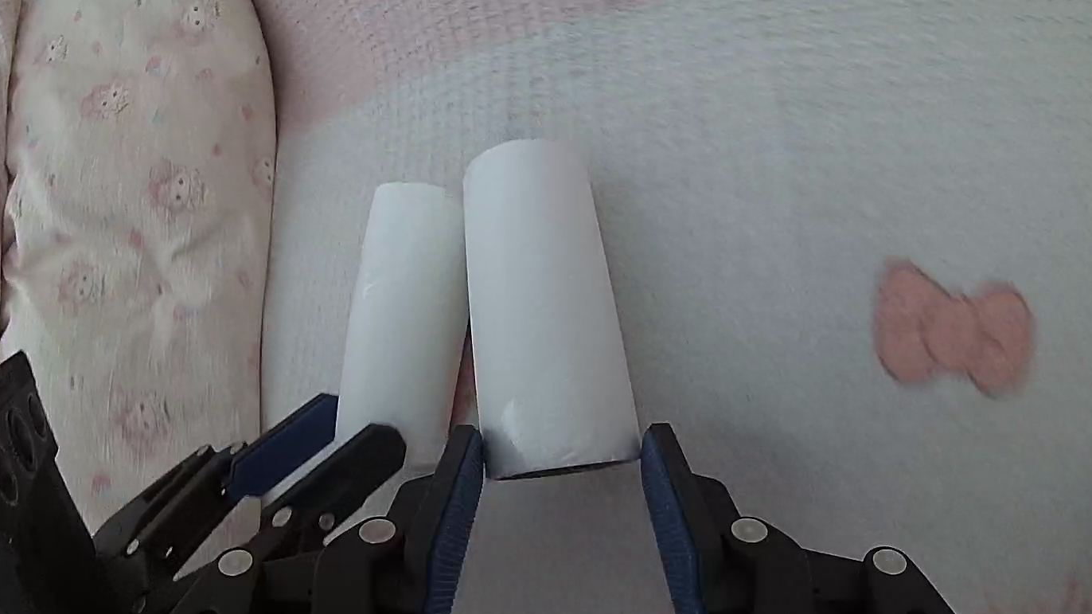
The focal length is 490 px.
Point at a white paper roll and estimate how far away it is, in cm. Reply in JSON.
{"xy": [552, 376], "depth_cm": 11.5}
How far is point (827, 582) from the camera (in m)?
0.06
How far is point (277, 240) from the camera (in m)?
0.27
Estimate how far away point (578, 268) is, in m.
0.13
